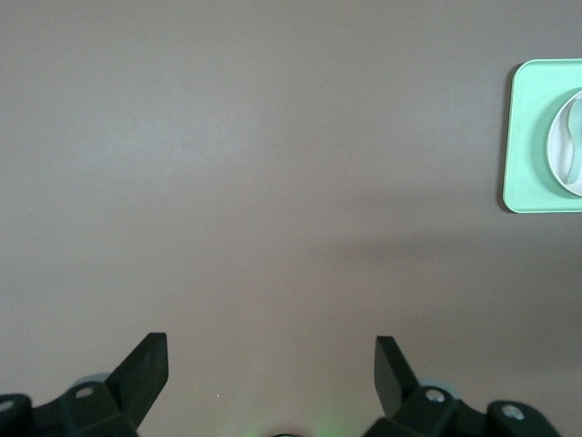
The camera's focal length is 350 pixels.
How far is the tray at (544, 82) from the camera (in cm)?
61.7
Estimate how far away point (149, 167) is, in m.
0.63
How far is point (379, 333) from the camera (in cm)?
67.9
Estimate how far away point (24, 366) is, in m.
0.68
